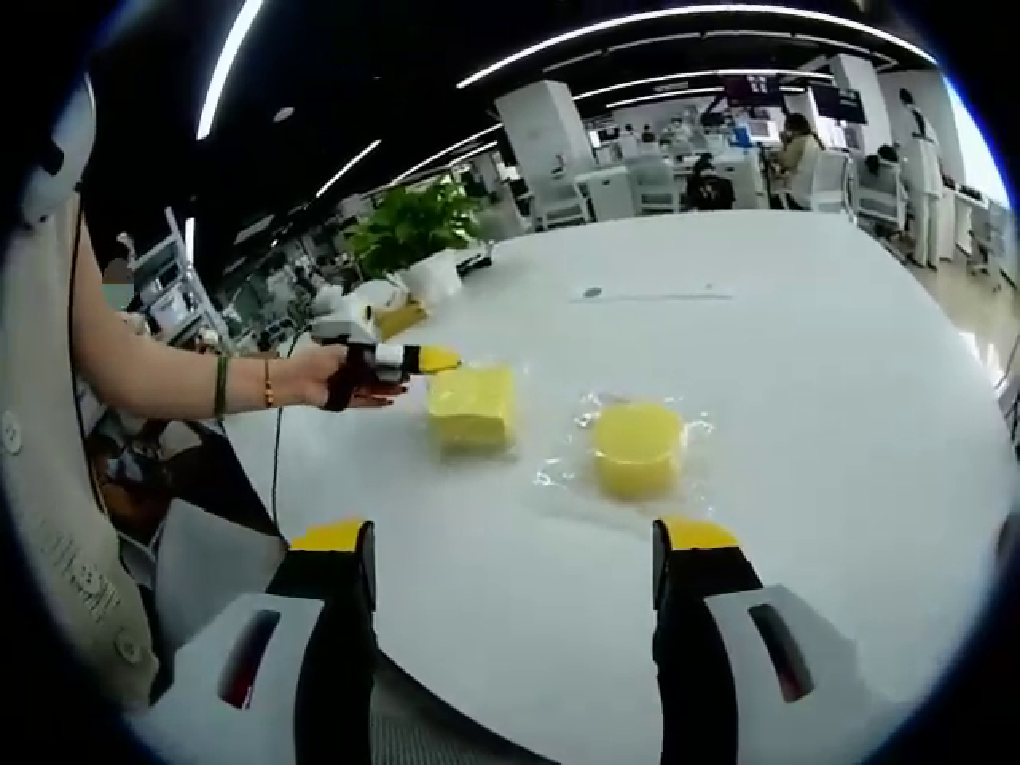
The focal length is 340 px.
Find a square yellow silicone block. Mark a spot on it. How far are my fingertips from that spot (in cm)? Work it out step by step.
Where the fingertips would meet: pixel (540, 514), depth ≈ 12.8 cm
Square yellow silicone block: pixel (474, 407), depth ≈ 34.4 cm
Forward = object depth - fingertip depth = 34.4 - 12.8 = 21.6 cm
Right of the fingertips ≈ -5.1 cm
Down from the fingertips ≈ -2.4 cm
Straight-line distance = sqrt(forward^2 + right^2 + down^2) = sqrt(21.6^2 + (-5.1)^2 + (-2.4)^2) = 22.3 cm
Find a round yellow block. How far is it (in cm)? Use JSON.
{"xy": [638, 445], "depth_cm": 24.7}
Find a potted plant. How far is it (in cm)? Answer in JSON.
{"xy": [413, 223], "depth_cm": 73.6}
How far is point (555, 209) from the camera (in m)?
3.123
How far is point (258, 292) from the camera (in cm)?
446.6
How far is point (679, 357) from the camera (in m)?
0.367
